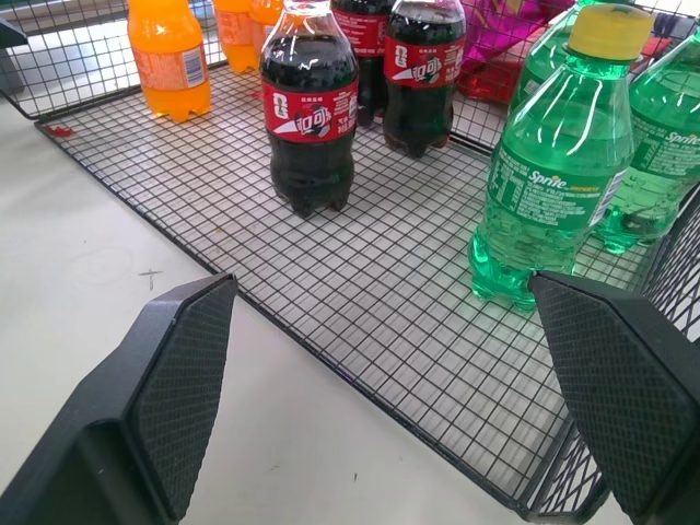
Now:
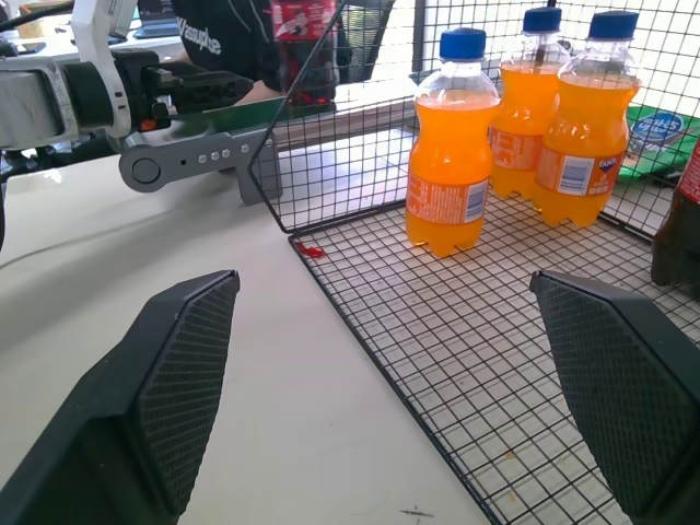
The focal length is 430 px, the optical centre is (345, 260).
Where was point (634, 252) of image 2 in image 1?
hidden
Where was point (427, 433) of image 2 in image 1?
[168, 237]
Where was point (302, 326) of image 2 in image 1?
[57, 190]
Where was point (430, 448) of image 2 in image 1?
[171, 246]
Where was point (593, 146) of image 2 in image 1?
hidden
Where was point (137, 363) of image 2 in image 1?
on the gripper
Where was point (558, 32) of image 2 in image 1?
out of view
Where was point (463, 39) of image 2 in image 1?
out of view
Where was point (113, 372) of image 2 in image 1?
on the gripper
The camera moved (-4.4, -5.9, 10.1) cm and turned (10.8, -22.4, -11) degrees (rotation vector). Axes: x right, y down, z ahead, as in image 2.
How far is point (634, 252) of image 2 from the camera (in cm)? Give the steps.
Same point in image 1: hidden, so can't triangulate
Estimated depth: about 34.0 cm
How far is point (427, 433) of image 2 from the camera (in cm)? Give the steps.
Same point in image 1: (168, 237)
Lens distortion: small
With the camera's turn undone = (168, 237) rotated by (-10.8, 22.4, 11) degrees = (344, 302)
Shift in y = 302 - 433 = -131 px
Pixels from centre = 302 - 260 = 42 px
Depth = (focal length * move down - pixels from centre * move ahead) / shift = (430 * (-5.9) - 42 * 10.1) / (-131) = (-2537 - 424.2) / (-131) = -2961.2 / (-131) = 22.6 cm
